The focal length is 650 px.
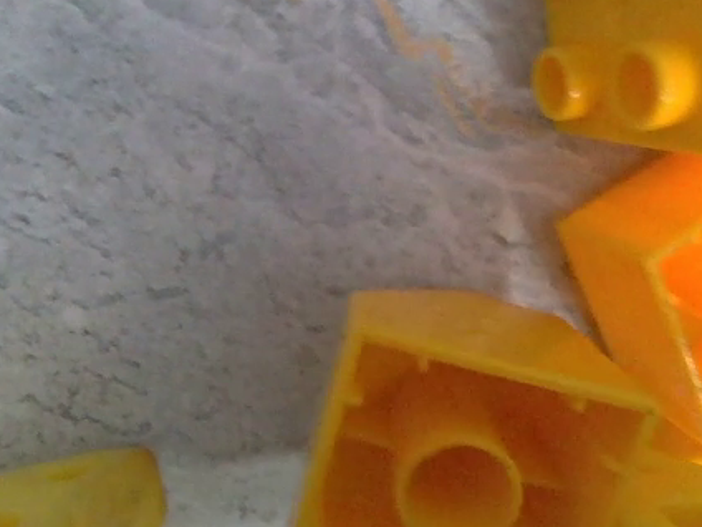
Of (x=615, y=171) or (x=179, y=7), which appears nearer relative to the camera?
(x=179, y=7)

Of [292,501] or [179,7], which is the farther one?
[292,501]

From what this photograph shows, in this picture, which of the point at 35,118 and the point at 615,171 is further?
the point at 615,171

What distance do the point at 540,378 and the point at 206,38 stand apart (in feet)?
0.181

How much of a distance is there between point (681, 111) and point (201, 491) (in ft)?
0.258

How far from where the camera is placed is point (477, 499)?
0.079 m

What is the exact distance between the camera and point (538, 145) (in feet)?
0.307

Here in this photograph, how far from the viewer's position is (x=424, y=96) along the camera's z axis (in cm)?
8.7

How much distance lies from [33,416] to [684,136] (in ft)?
0.282

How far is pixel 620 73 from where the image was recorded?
0.070m

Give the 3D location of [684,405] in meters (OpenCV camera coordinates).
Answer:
(0.044, 0.018, 0.087)

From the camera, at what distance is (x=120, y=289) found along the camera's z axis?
0.084 metres

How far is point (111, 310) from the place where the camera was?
0.084 meters

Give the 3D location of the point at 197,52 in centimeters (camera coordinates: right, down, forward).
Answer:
(-1.9, -2.6, 7.8)

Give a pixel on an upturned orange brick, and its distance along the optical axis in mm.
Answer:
(462, 464), 83 mm

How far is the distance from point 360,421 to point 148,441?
0.103ft

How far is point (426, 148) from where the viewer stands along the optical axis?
89 millimetres

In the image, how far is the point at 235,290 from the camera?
0.289 feet
